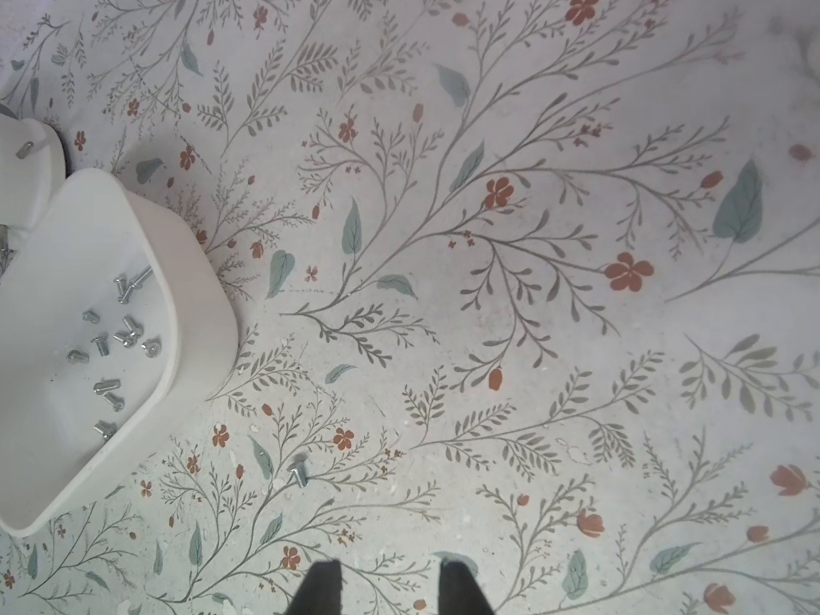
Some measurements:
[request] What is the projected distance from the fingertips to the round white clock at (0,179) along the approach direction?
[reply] Still 0.30 metres.
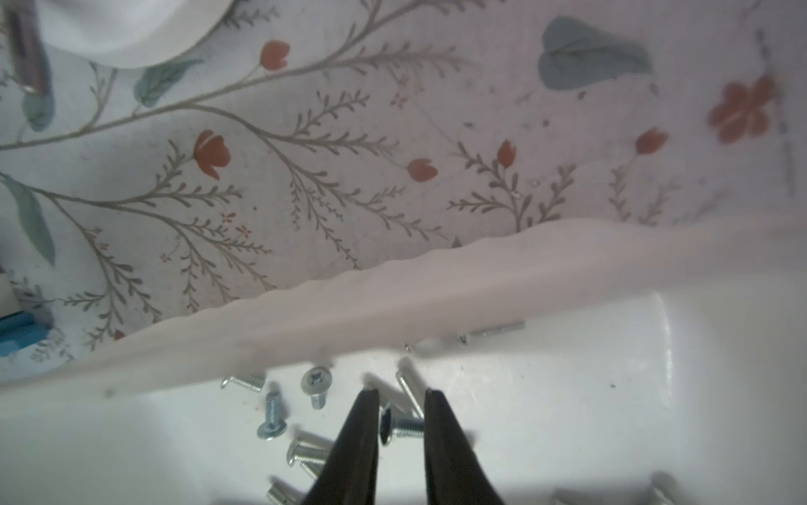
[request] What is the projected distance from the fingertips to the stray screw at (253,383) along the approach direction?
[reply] Still 0.02 metres.
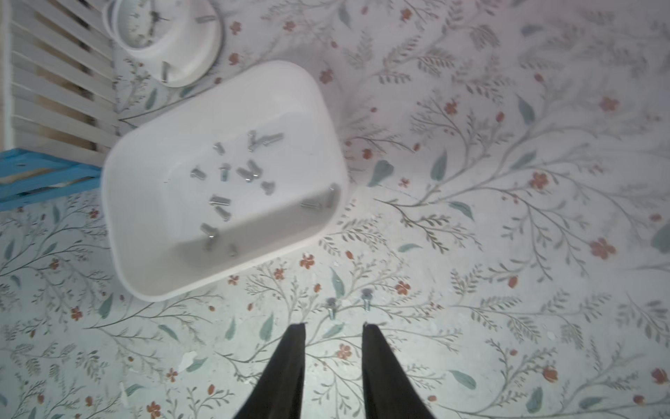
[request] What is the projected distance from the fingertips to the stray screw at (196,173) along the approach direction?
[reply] Still 0.21 metres.
